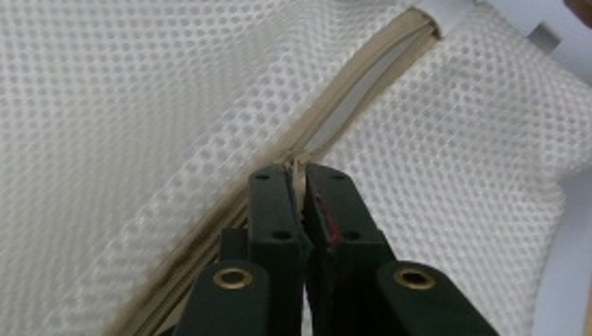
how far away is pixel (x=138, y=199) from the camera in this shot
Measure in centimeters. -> The depth is 11.5 centimeters.
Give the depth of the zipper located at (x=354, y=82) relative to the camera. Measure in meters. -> Around 0.157 meters.
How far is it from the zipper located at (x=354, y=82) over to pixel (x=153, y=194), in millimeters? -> Just about 78 millimeters.
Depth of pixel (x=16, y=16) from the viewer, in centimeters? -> Maybe 15.5 centimeters.
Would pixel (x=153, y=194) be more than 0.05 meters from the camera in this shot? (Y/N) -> Y.
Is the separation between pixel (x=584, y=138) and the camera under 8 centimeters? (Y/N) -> N.
